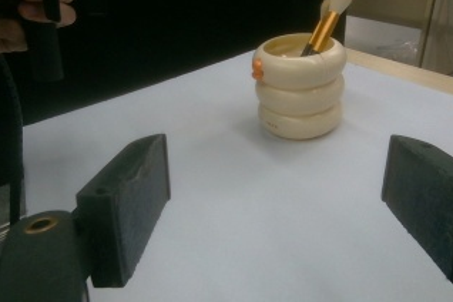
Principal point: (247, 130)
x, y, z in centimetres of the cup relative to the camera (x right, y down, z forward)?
(5.3, -5.1, 31.4)

